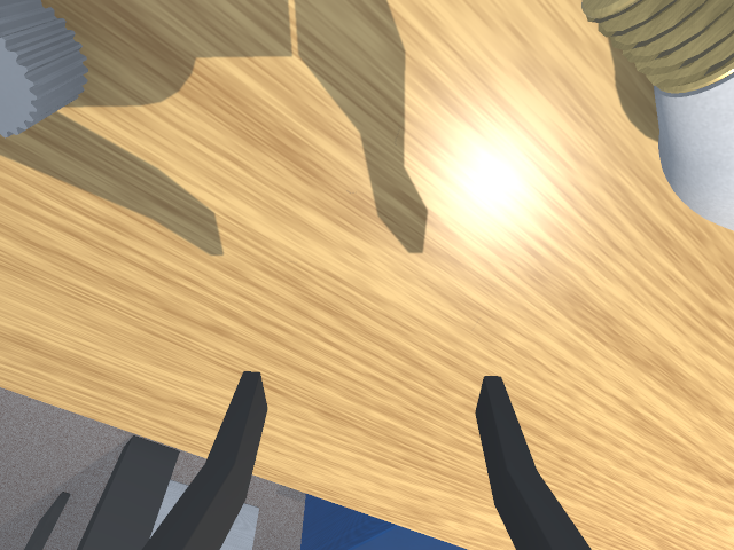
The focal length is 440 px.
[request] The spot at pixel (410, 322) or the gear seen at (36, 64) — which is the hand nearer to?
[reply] Between the spot at pixel (410, 322) and the gear seen at (36, 64), my fingertips are closest to the spot at pixel (410, 322).
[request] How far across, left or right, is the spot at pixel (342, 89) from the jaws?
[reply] Seen from the wrist camera, the spot at pixel (342, 89) is offset from the fingertips by 0.9 cm left.
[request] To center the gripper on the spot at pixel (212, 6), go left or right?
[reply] Relative to my fingers, the spot at pixel (212, 6) is on my left.
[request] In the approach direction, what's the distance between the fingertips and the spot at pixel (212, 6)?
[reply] Looking down the gripper's axis, the fingertips are behind the spot at pixel (212, 6) by 4.3 cm.
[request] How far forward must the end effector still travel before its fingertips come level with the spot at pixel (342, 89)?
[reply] The forward distance from the fingertips along the gripper's axis to the spot at pixel (342, 89) is 4.5 cm.
